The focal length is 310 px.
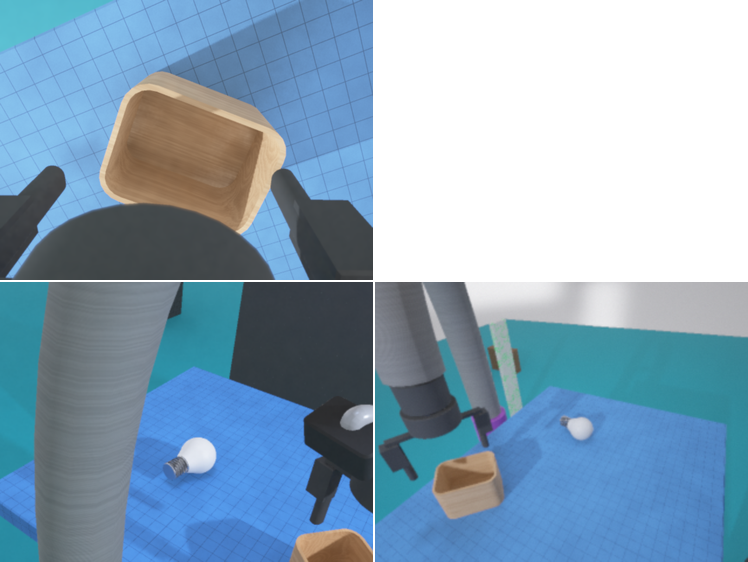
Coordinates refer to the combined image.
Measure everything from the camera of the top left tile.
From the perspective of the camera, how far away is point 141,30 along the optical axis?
0.720ft

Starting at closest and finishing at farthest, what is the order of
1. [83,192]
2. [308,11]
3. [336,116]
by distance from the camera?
1. [308,11]
2. [336,116]
3. [83,192]

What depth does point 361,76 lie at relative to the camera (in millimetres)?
224

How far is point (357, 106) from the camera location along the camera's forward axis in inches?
9.12

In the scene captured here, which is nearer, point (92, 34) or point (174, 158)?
point (92, 34)

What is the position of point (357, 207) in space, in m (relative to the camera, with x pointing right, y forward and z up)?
(0.144, 0.258, -0.056)

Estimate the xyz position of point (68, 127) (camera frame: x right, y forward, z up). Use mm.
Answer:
(-94, 244, 10)

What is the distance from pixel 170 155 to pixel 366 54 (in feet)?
0.533

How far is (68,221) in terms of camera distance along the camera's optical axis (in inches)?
2.76

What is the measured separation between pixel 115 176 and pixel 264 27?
0.146 metres

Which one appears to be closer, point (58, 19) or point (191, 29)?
point (191, 29)

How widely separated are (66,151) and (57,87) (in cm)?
5.2

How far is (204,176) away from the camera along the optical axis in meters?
0.250

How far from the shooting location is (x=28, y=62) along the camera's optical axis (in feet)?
0.753

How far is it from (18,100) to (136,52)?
0.332 ft

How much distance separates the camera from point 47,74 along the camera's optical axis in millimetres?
232

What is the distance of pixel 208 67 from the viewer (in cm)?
22.6
